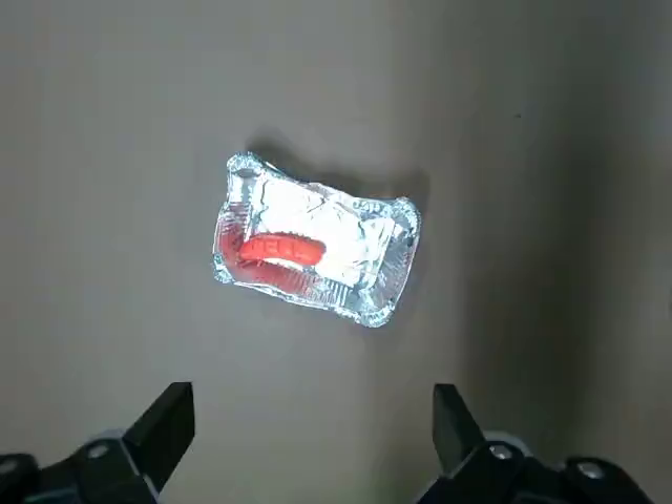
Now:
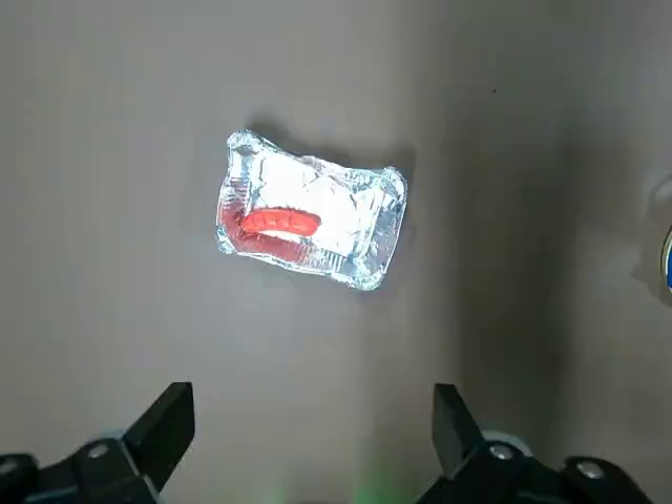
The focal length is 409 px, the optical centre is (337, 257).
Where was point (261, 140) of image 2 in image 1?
[264, 164]
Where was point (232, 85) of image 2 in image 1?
[233, 103]
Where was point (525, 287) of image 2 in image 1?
[543, 323]
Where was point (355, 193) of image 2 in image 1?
[363, 221]
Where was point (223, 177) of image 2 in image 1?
[221, 202]
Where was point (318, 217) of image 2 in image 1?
[323, 245]
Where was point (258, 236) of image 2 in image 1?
[258, 263]
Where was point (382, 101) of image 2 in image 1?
[394, 123]
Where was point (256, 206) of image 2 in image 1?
[257, 231]
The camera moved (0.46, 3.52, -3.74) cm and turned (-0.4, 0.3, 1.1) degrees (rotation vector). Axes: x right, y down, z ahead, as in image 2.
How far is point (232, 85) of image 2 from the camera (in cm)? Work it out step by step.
In image 1: (233, 103)
Lens distortion: small
With the camera's turn undone = (233, 103) rotated by (0.4, -0.3, -1.1) degrees = (227, 102)
Parallax in y = 102 - 85 = 17 px
Pixels from centre = 102 - 257 = -155 px
Depth = (focal length * move down - pixels from centre * move ahead) / parallax = (409 * 3.52 - (-155) * (-3.74)) / 17 = (1439.68 - 579.7) / 17 = 859.98 / 17 = 50.6 cm
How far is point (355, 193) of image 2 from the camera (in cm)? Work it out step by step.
In image 1: (363, 221)
Lens distortion: small
With the camera's turn undone = (363, 221) rotated by (0.4, -0.3, -1.1) degrees = (360, 218)
Parallax in y = 218 - 193 = 25 px
Pixels from centre = 218 - 257 = -39 px
Depth = (focal length * move down - pixels from centre * move ahead) / parallax = (409 * 3.52 - (-39) * (-3.74)) / 25 = (1439.68 - 145.86) / 25 = 1293.82 / 25 = 51.8 cm
